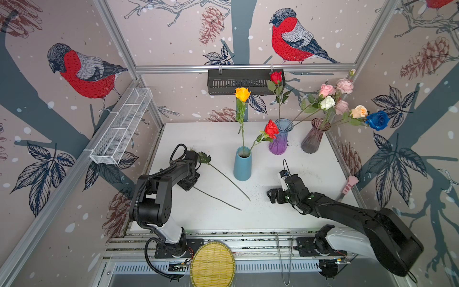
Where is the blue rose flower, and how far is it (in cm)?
(378, 120), 64.2 cm
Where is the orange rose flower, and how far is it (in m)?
(241, 94), 0.733 m
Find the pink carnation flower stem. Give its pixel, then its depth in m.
(341, 107), 0.863 m
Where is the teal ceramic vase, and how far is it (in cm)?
(242, 166), 85.3 cm
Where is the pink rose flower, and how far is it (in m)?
(325, 90), 0.775 m
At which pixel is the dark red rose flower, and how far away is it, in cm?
(275, 84), 87.0 cm
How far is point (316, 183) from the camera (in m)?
0.953
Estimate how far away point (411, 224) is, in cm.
66.4
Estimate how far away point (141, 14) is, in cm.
79.9
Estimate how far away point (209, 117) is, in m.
1.260
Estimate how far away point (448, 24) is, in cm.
53.9
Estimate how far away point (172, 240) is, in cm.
60.7
